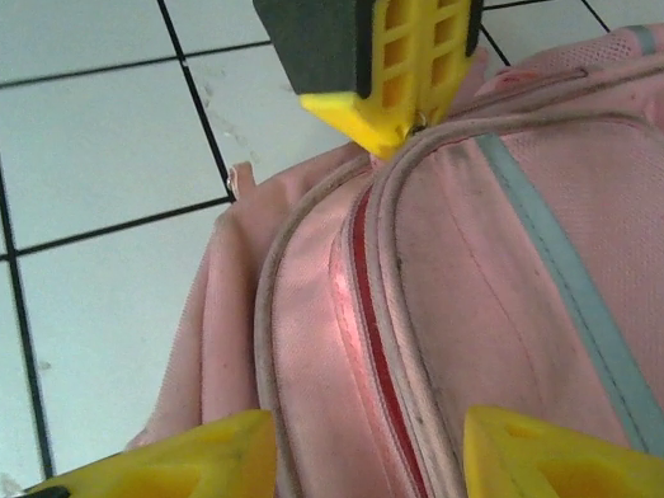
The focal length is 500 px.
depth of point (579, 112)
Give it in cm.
17.8

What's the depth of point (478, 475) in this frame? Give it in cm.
8.1

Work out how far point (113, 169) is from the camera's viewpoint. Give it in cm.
25.1

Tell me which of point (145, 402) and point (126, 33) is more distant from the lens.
point (126, 33)

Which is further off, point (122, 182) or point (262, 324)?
point (122, 182)

